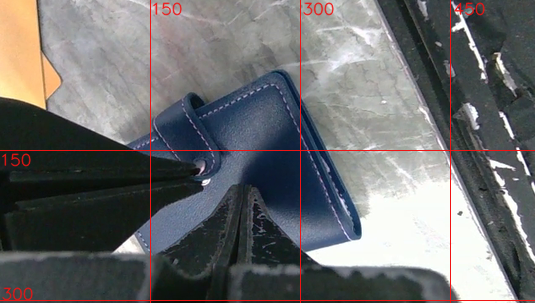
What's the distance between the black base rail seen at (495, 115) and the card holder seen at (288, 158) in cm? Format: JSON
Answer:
{"value_cm": 7.3}
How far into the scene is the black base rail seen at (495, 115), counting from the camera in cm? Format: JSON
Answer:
{"value_cm": 12.4}
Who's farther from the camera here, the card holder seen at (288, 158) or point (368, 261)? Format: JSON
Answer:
{"value": "point (368, 261)"}
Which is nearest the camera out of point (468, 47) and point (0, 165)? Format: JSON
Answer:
{"value": "point (0, 165)"}
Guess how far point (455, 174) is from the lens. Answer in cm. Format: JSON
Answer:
{"value_cm": 13.6}
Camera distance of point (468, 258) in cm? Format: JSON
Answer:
{"value_cm": 14.7}
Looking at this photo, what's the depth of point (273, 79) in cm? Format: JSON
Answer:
{"value_cm": 13.4}
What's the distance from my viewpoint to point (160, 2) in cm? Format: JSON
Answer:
{"value_cm": 15.1}
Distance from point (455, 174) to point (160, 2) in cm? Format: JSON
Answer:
{"value_cm": 13.5}
